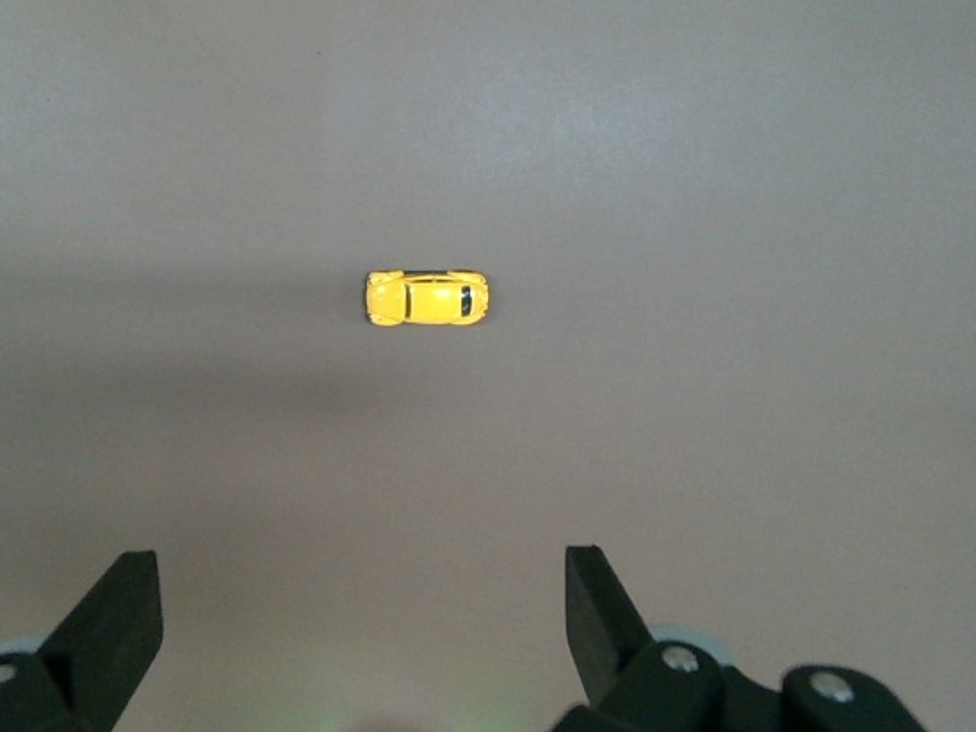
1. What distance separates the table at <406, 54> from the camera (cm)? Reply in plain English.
Seen from the camera, the table at <406, 54> lies at a depth of 58.1 cm.
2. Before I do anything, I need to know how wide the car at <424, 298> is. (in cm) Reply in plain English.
A grasp on the car at <424, 298> requires a jaw opening of about 4.4 cm.
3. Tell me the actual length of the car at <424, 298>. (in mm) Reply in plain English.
The true length of the car at <424, 298>, not its pixel size, is 105 mm.
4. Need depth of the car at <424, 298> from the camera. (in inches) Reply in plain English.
The car at <424, 298> sits 23.1 in from the camera.
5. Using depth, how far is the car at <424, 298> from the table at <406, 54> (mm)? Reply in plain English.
Between the car at <424, 298> and the table at <406, 54>, the distance is 207 mm.
